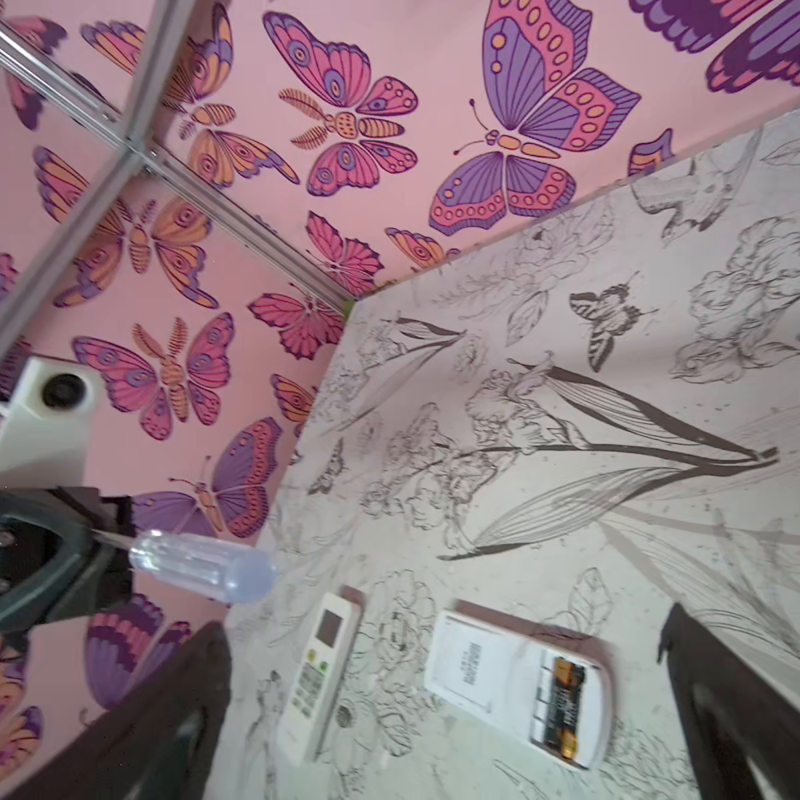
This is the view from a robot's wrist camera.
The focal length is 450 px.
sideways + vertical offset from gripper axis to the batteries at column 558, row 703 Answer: 7.0cm to the right and 19.5cm down
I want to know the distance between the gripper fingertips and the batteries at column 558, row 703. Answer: 23.1cm
